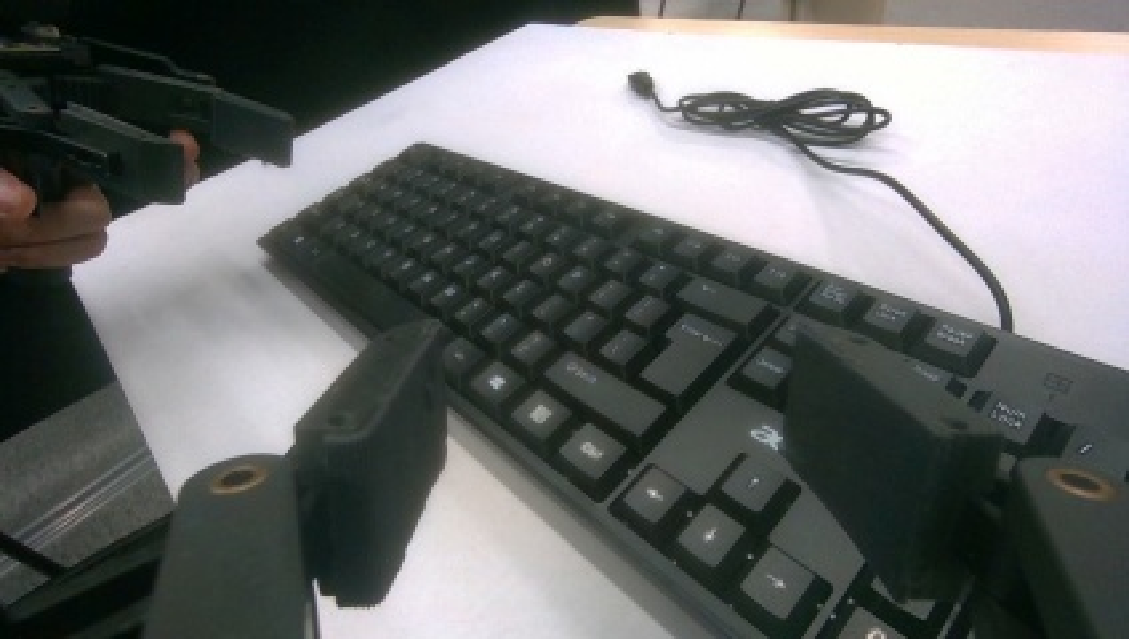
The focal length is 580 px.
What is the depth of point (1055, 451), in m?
0.146
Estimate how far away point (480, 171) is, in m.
0.333
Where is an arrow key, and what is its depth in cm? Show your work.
Pixel: (720, 533)
Edges: (692, 574), (730, 520)
Size in pixels = sqrt((730 - 692)^2 + (574 - 520)^2) = 66 px
Physical size ≈ 1.7 cm
Distance from the camera = focal length * physical size / size in pixels = 580 * 1.7 / 66 = 14.9 cm
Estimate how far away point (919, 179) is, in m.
0.275
